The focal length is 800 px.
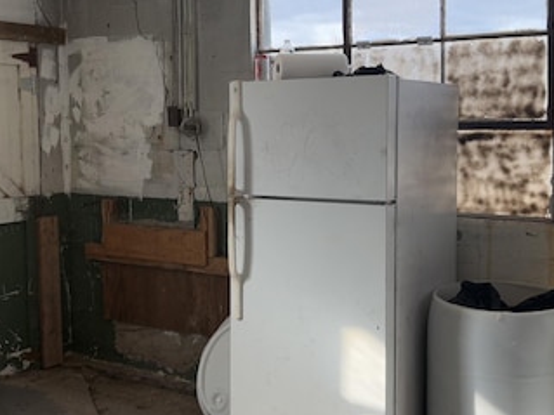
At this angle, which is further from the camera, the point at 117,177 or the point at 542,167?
the point at 117,177

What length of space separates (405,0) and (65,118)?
2.19 metres

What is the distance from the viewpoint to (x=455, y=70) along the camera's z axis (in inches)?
134

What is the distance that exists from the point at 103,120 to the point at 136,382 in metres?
1.48

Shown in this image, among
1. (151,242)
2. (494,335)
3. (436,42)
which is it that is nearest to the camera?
(494,335)

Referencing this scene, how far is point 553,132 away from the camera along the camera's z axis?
10.5ft

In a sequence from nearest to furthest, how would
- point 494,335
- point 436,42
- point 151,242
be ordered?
point 494,335, point 436,42, point 151,242

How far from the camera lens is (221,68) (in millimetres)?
4025

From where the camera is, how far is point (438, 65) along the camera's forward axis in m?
3.45

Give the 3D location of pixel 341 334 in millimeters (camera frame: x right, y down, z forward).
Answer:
(232, 458, 2926)

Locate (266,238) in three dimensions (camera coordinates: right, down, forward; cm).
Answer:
(-4, 12, 306)

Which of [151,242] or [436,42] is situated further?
[151,242]

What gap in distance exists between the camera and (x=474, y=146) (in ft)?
11.1

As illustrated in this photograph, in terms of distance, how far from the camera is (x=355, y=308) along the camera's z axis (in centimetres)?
289

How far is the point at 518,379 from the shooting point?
2.77 m

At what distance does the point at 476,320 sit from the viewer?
9.15 ft

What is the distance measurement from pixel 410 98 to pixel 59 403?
8.11 feet

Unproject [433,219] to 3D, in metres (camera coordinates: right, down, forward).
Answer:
(0.60, 0.05, 3.08)

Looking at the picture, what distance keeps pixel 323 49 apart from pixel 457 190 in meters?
0.93

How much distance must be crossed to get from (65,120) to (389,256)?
2577mm

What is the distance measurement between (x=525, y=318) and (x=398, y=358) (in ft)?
1.53

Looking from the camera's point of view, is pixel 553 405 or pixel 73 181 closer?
pixel 553 405

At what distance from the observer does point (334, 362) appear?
9.69ft
